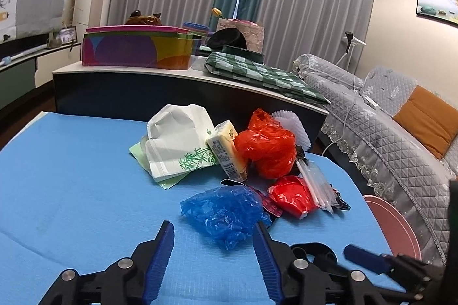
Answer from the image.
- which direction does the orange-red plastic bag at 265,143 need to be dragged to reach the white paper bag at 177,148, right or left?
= left
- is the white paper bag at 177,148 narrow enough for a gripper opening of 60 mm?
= No
